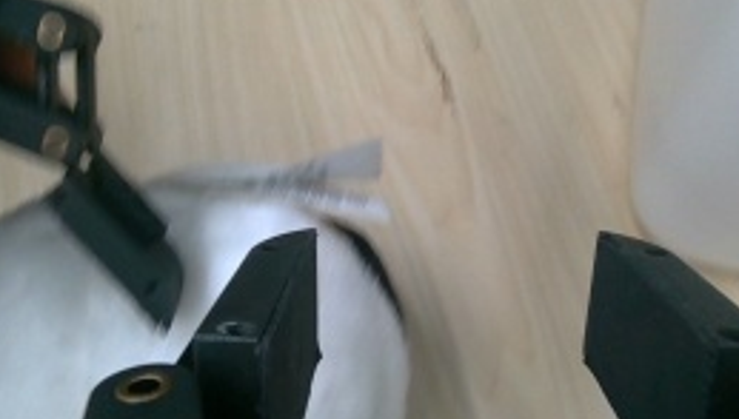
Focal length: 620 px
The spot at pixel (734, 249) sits 240 millimeters from the camera.
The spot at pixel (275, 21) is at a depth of 353 millimeters.
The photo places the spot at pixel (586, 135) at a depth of 303 millimeters.
